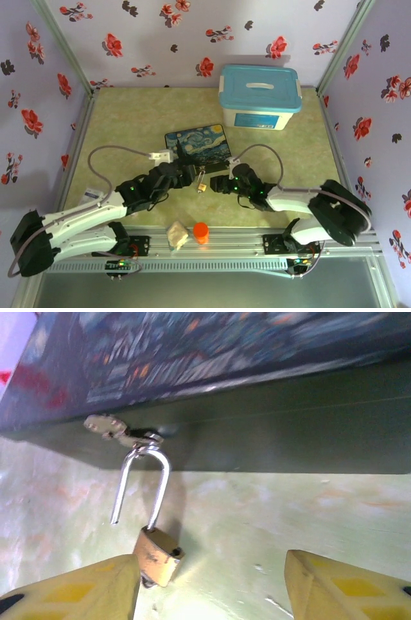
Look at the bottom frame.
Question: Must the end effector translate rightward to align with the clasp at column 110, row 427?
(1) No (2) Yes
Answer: 1

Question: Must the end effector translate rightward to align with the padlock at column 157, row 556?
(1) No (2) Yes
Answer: 1

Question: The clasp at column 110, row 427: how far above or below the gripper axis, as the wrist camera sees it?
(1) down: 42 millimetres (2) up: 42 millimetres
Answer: 2

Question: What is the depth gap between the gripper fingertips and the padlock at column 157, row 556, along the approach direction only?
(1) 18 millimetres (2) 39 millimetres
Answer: 2

